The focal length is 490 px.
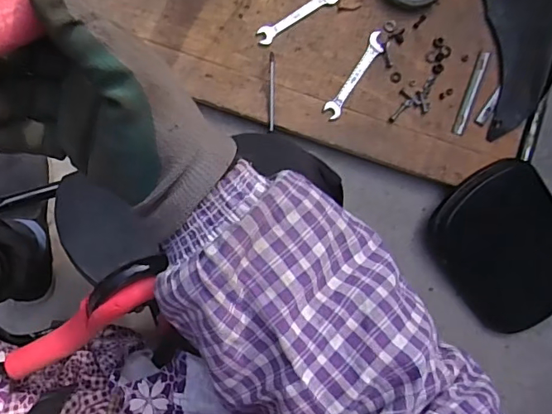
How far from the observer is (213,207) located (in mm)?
267

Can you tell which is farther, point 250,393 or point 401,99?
point 401,99

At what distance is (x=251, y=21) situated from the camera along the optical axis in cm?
79.6

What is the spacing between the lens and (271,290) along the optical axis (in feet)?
0.843

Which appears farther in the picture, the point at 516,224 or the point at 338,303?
the point at 516,224

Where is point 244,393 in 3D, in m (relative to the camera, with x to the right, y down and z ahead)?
(-0.019, 0.108, 0.279)

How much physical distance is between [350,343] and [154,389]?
7.37 inches

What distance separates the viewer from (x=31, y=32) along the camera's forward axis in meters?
0.230

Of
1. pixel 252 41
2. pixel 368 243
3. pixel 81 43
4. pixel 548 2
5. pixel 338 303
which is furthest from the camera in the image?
pixel 548 2

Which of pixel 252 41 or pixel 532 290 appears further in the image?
pixel 532 290

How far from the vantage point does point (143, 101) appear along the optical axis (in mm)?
234

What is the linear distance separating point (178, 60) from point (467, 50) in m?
0.476

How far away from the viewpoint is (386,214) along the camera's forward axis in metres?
0.864

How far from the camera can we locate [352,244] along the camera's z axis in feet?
0.952

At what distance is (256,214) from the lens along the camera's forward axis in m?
0.256

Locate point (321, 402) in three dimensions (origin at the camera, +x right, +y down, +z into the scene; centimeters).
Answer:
(2.2, 10.3, 25.9)

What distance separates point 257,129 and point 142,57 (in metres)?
0.575

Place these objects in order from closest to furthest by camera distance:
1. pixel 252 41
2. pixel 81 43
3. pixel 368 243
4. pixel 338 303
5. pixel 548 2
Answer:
pixel 81 43 → pixel 338 303 → pixel 368 243 → pixel 252 41 → pixel 548 2

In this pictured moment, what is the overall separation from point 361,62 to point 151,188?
25.31 inches

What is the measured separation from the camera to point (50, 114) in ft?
0.937

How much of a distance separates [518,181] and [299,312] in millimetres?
709

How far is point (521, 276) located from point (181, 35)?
68.8cm

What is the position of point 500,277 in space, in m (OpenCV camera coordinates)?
(0.371, 0.122, 0.892)
